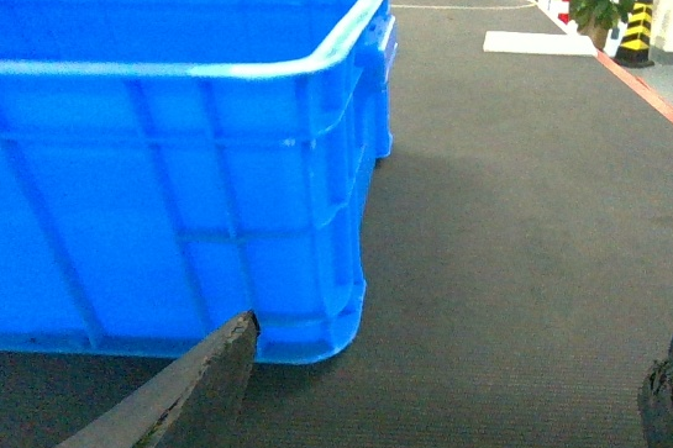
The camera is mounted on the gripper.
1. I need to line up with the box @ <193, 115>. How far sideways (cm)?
9.5 cm left
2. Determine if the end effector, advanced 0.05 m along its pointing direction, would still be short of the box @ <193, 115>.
yep
